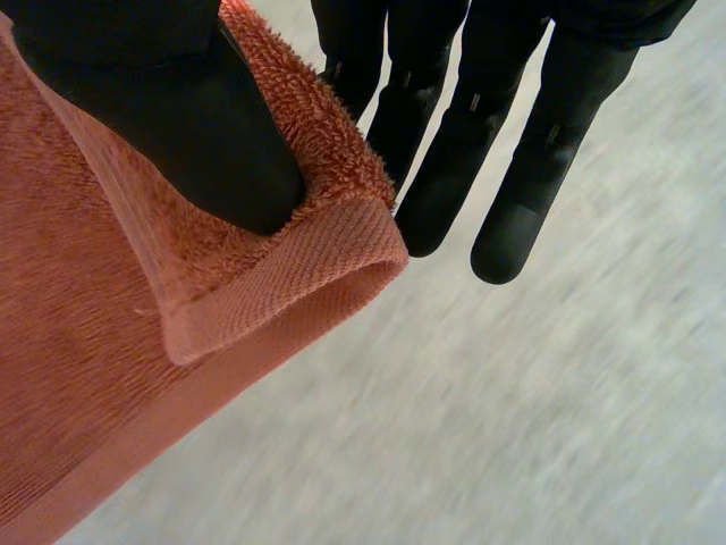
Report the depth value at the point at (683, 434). About 45.2cm.
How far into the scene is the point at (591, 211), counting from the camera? About 46.6cm.
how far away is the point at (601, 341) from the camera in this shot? About 45.9cm.
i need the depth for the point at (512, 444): About 46.0cm.
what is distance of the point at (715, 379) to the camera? About 45.1cm.
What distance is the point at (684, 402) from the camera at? About 45.2cm.
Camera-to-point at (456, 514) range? About 46.1cm.
